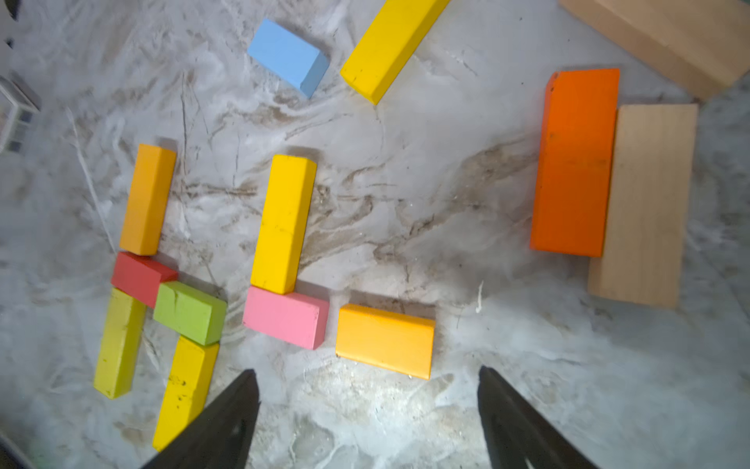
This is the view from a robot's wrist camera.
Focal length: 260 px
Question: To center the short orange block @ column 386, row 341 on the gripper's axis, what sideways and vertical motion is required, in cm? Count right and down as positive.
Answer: (+0.9, +3.7)

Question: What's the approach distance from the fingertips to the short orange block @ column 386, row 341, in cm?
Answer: 5.2

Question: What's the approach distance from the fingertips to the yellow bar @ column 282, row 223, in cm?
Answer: 10.5

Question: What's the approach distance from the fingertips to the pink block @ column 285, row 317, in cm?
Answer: 7.4

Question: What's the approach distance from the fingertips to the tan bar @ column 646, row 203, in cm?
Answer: 5.7

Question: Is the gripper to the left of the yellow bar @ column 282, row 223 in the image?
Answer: No.

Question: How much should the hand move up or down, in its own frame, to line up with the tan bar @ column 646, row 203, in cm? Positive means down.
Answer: -4.4

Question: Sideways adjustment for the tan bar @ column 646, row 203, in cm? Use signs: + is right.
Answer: +13.1

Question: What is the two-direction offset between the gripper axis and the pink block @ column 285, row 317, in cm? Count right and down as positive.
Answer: (-5.9, +4.1)

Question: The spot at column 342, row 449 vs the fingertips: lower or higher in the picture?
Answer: Lower.

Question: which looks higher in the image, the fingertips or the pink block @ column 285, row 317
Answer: The pink block @ column 285, row 317.

